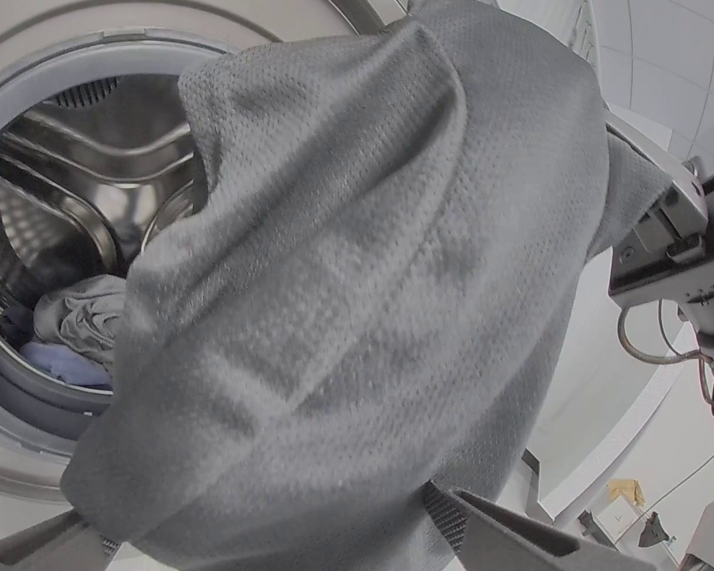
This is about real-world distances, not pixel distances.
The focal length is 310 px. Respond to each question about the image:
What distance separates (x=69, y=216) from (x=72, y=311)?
15.3cm

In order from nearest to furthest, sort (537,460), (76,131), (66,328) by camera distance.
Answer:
(66,328) < (76,131) < (537,460)

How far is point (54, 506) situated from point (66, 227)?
1.180 ft

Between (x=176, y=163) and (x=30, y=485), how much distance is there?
16.90 inches

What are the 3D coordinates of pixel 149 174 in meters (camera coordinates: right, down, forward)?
(-0.272, -0.165, 0.346)

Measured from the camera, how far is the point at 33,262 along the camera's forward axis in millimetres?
274

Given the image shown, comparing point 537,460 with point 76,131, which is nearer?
point 76,131

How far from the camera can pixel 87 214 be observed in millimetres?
308

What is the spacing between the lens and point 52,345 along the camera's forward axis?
8.09 inches

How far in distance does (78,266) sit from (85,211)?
8.5 cm

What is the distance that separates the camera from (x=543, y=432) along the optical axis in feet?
7.027

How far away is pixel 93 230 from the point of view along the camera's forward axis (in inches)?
12.66

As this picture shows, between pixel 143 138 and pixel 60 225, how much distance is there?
0.170 metres

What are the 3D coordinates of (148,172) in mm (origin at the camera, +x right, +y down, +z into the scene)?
(-272, -167, 343)

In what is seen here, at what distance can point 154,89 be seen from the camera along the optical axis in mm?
305

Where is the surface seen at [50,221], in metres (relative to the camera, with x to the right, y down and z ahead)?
(-0.401, -0.109, 0.278)

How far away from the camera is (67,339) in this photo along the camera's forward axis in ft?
0.724

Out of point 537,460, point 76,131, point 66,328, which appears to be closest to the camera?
point 66,328

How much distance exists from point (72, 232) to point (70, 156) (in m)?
0.107

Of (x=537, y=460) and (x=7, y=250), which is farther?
(x=537, y=460)

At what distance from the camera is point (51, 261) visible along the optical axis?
0.965 feet

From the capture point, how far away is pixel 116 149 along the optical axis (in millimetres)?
303
